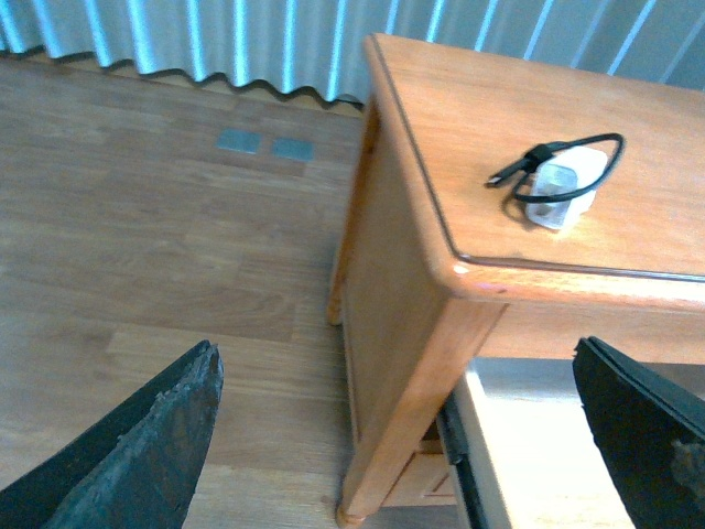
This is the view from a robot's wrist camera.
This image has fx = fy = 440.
Operator: camera to the spot at 333,466 distance pls
A) 31.1 cm
B) 45.7 cm
C) 67.1 cm
D) 21.1 cm
Robot: C)
Operator: Which is further into the scene, the spot at 499,236 or the spot at 235,74?
A) the spot at 235,74
B) the spot at 499,236
Robot: A)
Operator: Distance of the spot at 505,323 from the lens?
A) 13.7 cm
B) 28.5 cm
Robot: B)
Operator: Is the gap between the camera and the spot at 130,500 smaller than 3 cm?
A) No
B) Yes
Robot: A)
